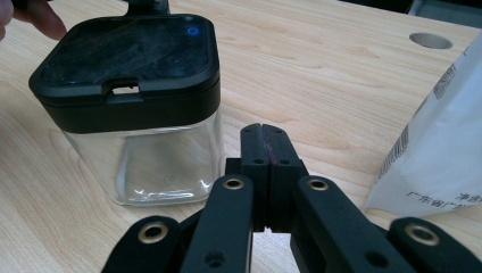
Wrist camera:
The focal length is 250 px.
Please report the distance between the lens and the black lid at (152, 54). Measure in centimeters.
10.5

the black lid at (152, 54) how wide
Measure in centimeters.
7.1

